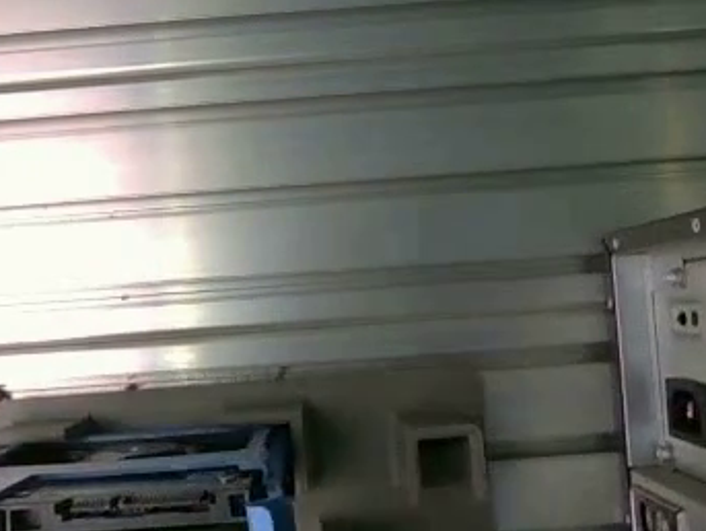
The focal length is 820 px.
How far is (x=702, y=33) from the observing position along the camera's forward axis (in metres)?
0.38

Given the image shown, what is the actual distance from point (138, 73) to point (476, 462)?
0.729 feet

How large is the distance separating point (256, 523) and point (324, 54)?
0.772ft

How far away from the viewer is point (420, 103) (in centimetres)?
37.0

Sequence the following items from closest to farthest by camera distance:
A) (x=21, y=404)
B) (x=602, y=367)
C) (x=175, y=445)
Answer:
(x=175, y=445)
(x=21, y=404)
(x=602, y=367)

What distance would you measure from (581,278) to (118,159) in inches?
8.41

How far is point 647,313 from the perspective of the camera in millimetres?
356

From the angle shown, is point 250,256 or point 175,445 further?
point 250,256

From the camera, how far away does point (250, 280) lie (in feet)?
1.19

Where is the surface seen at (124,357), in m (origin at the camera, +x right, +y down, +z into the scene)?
(-0.102, 0.041, 0.355)

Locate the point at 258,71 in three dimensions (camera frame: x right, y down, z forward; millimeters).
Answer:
(-43, -88, 366)

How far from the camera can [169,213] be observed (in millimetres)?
360

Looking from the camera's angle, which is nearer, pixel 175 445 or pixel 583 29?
pixel 175 445

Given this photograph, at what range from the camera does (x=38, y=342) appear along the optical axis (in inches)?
13.91

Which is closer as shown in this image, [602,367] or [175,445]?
[175,445]

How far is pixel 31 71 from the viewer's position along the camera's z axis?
1.178 ft

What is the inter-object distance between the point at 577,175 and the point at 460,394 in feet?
0.36

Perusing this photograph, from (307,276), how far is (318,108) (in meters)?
0.08

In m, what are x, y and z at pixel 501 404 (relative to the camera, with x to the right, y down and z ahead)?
(0.065, 0.061, 0.365)

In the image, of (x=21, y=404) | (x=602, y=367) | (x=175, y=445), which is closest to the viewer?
(x=175, y=445)

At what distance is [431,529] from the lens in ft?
1.16

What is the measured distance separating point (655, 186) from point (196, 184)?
20.5 cm

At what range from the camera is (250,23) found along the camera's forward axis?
36.7 cm
